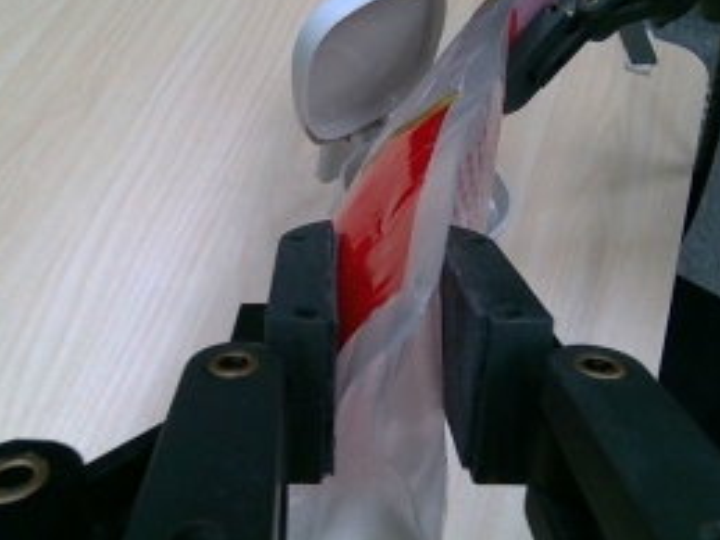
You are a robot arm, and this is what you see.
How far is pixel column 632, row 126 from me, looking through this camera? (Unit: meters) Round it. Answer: Pixel column 632, row 126 has a depth from the camera of 0.45 meters.
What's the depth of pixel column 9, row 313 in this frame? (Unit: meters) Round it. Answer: Pixel column 9, row 313 has a depth from the camera of 0.35 meters.
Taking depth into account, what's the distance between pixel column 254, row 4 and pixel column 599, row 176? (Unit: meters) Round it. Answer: The actual distance between pixel column 254, row 4 and pixel column 599, row 176 is close to 0.29 meters.
